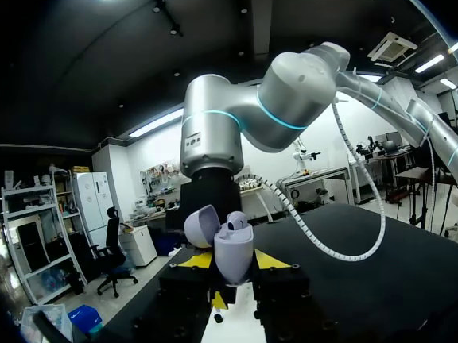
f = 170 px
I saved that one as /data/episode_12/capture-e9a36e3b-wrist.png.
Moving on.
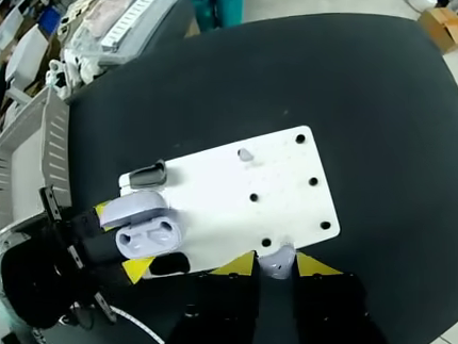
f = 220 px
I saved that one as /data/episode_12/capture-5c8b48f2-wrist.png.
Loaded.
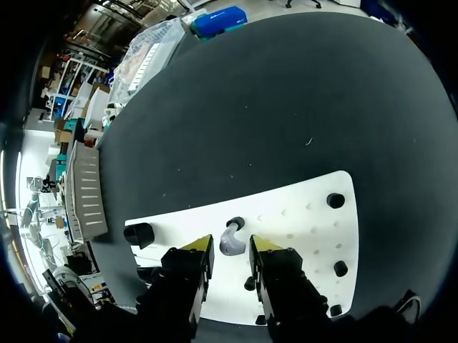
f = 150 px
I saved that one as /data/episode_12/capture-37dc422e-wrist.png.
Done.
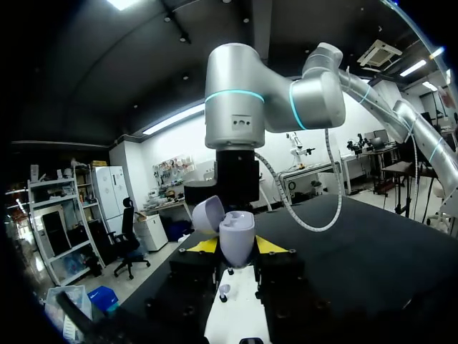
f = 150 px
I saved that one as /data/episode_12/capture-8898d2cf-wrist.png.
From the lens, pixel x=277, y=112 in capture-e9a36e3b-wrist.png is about 0.21 m away.
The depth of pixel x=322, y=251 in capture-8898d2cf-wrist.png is 0.26 m.
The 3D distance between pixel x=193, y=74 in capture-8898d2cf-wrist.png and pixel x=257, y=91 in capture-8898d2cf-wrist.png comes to 3.25 m.
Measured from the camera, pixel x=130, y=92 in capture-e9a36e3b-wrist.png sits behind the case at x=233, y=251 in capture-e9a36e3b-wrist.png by 2.64 m.
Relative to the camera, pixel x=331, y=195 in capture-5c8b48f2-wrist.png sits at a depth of 0.28 m.
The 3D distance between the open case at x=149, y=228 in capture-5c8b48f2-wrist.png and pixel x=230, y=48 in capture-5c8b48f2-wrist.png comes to 0.33 m.
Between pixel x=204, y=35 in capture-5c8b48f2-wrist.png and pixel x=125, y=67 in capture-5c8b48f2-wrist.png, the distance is 0.17 m.
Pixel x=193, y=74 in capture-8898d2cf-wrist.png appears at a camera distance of 2.48 m.
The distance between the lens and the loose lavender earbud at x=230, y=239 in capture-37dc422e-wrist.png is 0.09 m.
